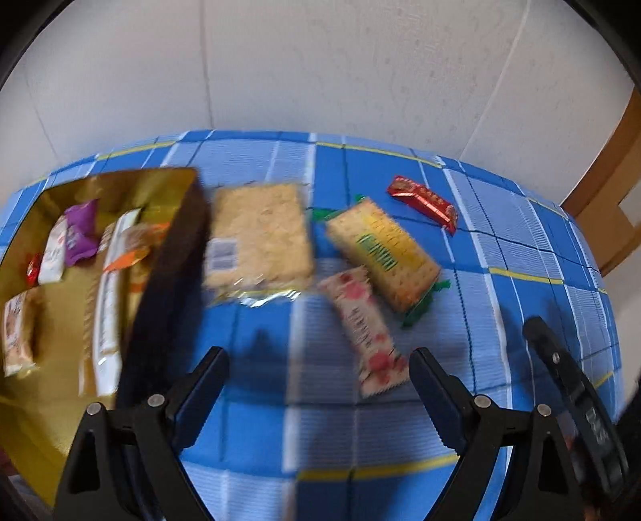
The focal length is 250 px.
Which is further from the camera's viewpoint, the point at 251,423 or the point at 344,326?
the point at 344,326

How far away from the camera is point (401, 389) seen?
0.143 meters

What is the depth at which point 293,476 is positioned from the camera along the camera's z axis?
112 millimetres

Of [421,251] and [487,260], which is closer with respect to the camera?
[421,251]

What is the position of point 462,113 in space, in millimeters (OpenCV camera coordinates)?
(212, -243, 252)

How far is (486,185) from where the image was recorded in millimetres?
269

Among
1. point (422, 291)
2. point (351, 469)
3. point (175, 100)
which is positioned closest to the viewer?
point (351, 469)

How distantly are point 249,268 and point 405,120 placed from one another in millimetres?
305

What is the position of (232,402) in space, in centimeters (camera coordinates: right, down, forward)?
(-5.3, 7.5, 13.0)

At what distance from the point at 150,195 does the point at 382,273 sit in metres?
0.211

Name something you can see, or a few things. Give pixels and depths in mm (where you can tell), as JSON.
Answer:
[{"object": "blue checked cloth", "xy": [400, 421], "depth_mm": 132}, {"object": "red wrapper", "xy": [422, 202], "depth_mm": 212}, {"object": "white packet", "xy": [54, 253]}, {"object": "purple packet", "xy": [80, 232]}, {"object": "pale biscuit pack", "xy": [18, 336]}, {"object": "box", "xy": [176, 240], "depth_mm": 133}]

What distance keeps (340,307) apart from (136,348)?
0.124 metres

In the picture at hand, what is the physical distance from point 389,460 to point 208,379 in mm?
121

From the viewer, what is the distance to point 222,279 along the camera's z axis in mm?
147

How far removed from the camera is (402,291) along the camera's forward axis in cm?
16.0

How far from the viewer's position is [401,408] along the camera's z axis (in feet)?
0.448

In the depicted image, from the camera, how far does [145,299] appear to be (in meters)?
0.106

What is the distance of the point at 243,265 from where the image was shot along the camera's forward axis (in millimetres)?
152
